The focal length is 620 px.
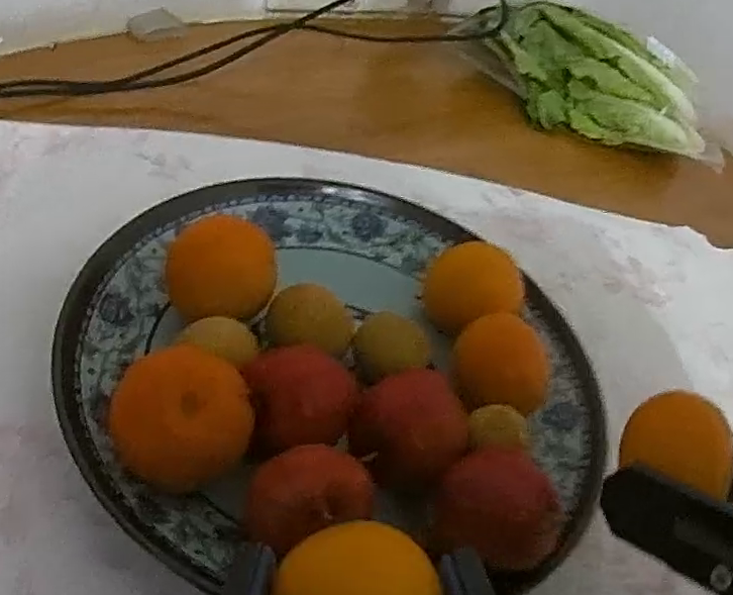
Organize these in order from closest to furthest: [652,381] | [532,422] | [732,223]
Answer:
[532,422], [652,381], [732,223]

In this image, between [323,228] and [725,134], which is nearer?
[323,228]

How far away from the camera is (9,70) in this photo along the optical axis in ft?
1.056

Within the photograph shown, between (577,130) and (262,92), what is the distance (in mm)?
232

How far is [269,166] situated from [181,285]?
13.0 centimetres

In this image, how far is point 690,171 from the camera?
483mm

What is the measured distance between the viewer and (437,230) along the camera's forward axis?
0.827 feet

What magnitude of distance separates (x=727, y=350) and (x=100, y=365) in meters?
0.289

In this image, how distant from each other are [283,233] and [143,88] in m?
0.166

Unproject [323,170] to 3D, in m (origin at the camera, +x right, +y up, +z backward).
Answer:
(-0.021, 0.063, -0.303)

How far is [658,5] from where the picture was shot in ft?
1.949

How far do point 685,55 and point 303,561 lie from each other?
0.693 meters

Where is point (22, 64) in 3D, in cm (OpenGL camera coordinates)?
(-21.2, 15.7, -33.0)

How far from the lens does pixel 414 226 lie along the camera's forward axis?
25.2cm

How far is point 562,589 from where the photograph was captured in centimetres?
16.6

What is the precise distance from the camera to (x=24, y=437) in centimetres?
15.4

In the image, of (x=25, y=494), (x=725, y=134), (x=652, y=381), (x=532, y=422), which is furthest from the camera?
(x=725, y=134)

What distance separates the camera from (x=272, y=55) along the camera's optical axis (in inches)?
15.84

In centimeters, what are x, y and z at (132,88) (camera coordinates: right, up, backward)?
(-13.1, 12.4, -32.5)

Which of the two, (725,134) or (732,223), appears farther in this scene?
(725,134)

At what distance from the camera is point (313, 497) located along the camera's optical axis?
13.0 centimetres

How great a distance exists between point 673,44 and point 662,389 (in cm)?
52.7

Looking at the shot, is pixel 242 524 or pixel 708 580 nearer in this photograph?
pixel 708 580
